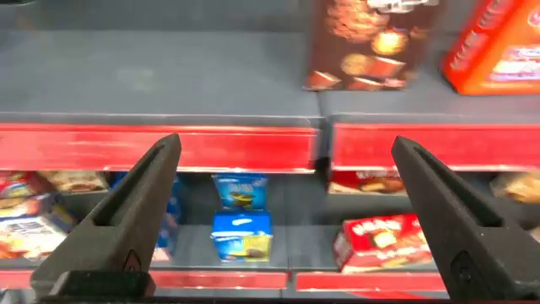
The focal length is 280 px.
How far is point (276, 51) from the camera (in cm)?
28.9
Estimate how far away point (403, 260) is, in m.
0.52
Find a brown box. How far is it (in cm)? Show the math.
Pixel: (369, 33)
Edges: (311, 45), (424, 45)
Apparent size = 424 - 311 = 113 px
True size ~ 8.6 cm
Distance from the camera = focal length * true size / apparent size = 280 * 8.6 / 113 = 21.3 cm
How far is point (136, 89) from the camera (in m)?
0.25
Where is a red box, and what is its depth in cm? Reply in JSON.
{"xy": [380, 241], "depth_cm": 48.0}
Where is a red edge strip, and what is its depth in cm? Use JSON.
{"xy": [47, 146], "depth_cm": 23.2}
